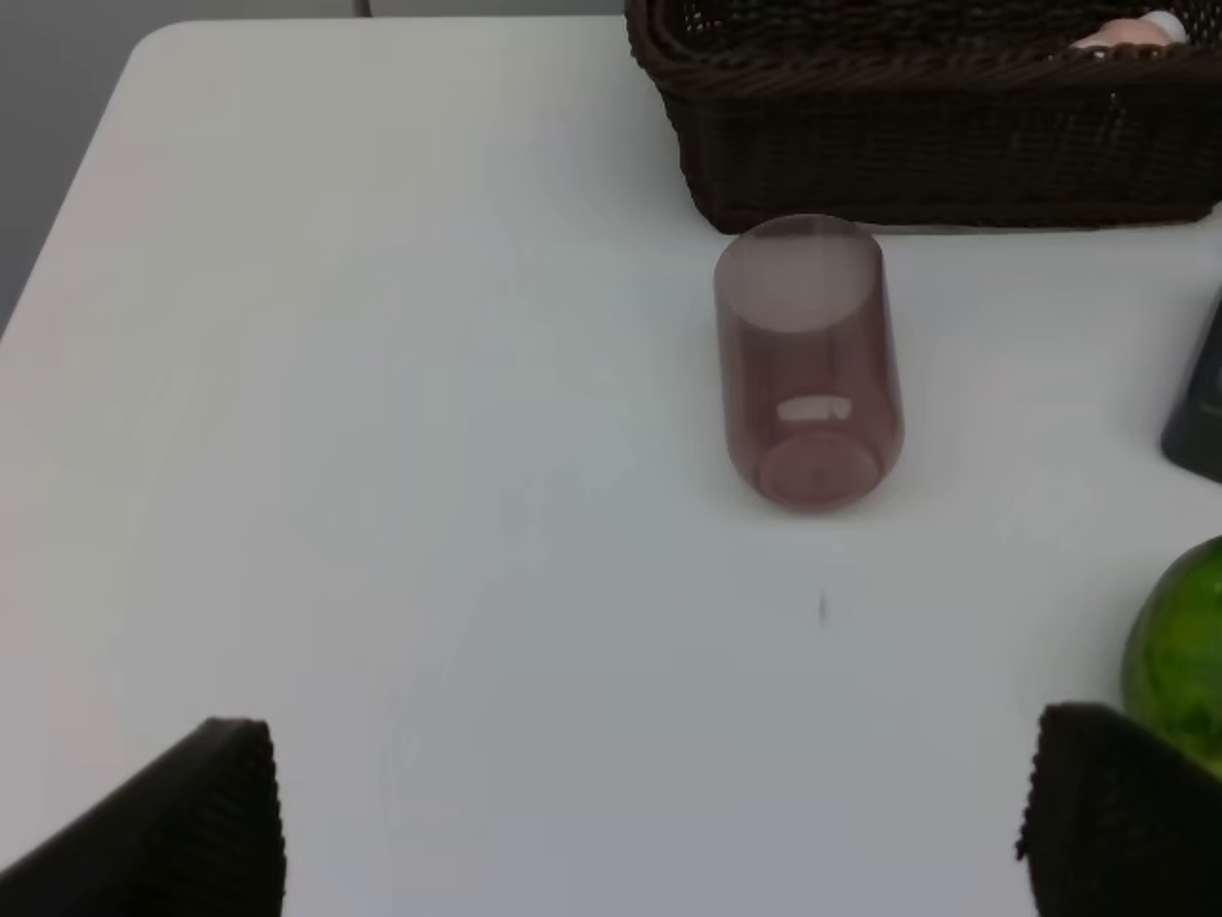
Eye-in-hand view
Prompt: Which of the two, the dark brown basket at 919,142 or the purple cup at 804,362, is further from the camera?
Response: The dark brown basket

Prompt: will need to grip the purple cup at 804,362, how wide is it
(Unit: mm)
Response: About 61 mm

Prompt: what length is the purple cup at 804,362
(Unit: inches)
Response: About 4.4 in

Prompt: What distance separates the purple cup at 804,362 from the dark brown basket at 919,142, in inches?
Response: About 4.8 in

